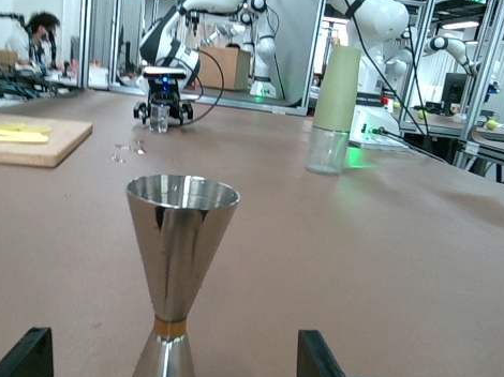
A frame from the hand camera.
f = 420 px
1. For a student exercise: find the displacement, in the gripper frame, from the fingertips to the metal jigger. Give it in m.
right by 0.002 m / up by 0.050 m / back by 0.004 m
